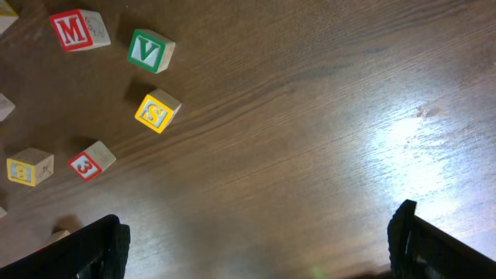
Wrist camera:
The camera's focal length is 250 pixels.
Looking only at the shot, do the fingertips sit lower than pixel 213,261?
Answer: no
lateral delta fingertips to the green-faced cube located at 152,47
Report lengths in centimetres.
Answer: left 8.6 cm
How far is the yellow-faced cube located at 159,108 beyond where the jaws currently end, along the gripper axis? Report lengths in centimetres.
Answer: 16.7 cm
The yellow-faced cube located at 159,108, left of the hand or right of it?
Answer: left
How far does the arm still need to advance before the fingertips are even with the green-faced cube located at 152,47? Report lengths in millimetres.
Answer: 168 mm
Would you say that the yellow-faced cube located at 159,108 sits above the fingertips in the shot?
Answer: yes
